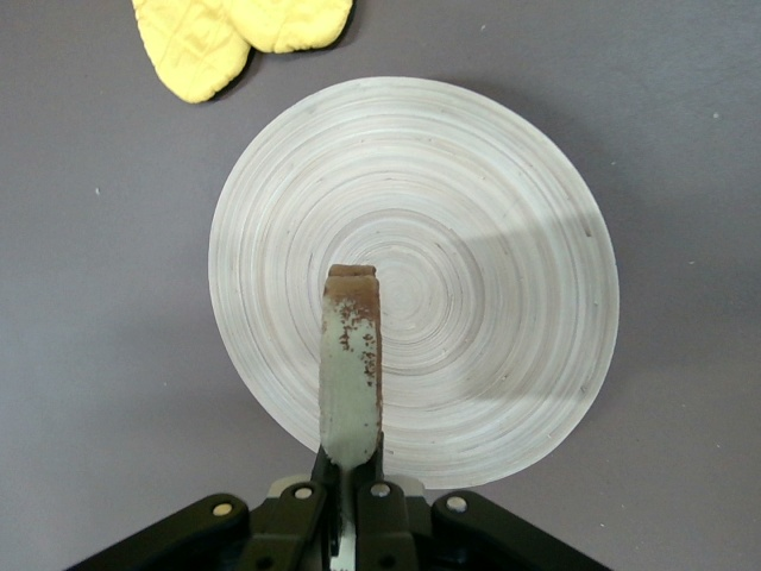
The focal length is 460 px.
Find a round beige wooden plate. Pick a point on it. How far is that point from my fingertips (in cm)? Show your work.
Where the fingertips would meet: pixel (352, 454), depth ≈ 16.4 cm
Round beige wooden plate: pixel (413, 179), depth ≈ 31.6 cm
Ahead = object depth − fingertip depth = 31.6 − 16.4 = 15.2 cm
Right of the fingertips ≈ 3.1 cm
Down from the fingertips ≈ -13.4 cm
Total distance = √(ahead² + right² + down²) = √(15.2² + 3.1² + (-13.4)²) = 20.5 cm
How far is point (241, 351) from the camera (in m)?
0.384
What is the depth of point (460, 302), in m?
0.333
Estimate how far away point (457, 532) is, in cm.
10.3
